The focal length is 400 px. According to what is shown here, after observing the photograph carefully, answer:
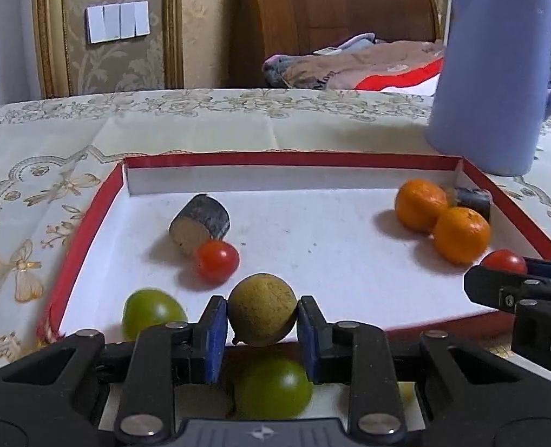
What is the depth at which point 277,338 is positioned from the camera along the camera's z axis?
0.14m

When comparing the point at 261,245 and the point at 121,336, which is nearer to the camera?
the point at 121,336

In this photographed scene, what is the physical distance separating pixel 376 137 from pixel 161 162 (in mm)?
273

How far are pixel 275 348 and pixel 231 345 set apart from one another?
1.9cm

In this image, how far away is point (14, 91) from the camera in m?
0.77

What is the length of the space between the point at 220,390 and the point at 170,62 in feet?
3.27

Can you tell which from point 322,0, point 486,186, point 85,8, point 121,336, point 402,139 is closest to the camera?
point 121,336

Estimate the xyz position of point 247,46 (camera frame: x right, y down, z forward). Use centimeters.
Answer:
(-8.3, -54.1, 115.6)

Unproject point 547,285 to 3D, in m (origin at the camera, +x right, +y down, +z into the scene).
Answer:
(0.109, 0.026, 0.135)

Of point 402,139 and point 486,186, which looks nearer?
point 486,186

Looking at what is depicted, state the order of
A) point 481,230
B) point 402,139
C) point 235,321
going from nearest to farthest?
point 235,321, point 481,230, point 402,139

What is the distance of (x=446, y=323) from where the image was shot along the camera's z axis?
189mm

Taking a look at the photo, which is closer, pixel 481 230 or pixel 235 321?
pixel 235 321

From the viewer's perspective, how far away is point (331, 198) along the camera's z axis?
1.108 ft

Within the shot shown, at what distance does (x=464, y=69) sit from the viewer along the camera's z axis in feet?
1.31

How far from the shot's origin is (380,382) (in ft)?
0.25

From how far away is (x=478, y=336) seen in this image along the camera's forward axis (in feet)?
0.68

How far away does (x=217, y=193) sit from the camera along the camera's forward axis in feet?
1.10

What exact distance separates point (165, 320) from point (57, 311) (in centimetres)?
5.8

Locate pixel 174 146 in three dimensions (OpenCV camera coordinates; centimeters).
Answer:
(-10.9, -8.3, 42.3)

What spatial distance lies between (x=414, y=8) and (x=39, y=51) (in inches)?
78.18

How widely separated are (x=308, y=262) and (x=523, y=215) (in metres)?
0.18

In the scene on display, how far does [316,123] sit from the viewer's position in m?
0.50
